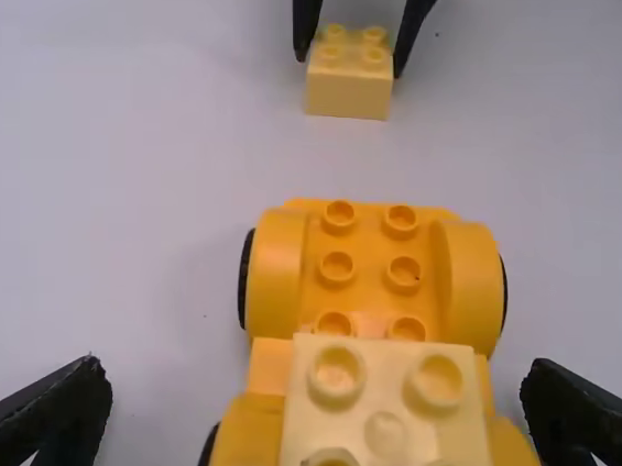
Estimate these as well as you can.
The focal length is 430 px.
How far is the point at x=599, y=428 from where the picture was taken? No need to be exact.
About 7 cm.

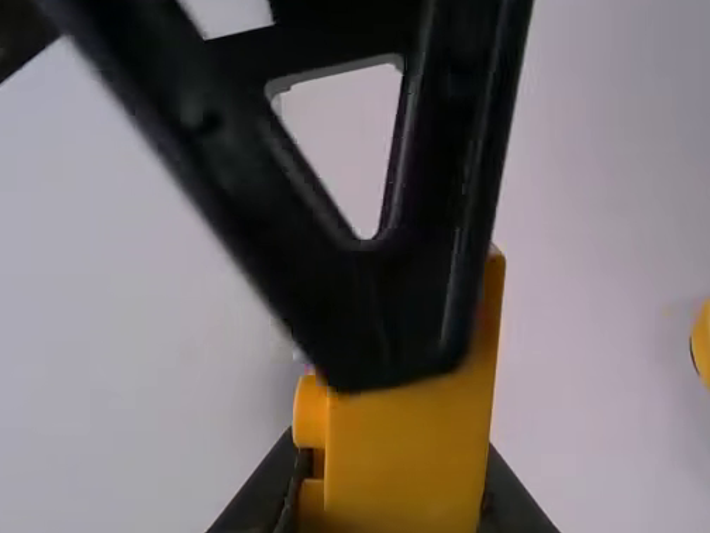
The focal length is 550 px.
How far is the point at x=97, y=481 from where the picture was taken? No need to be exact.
About 48 cm.

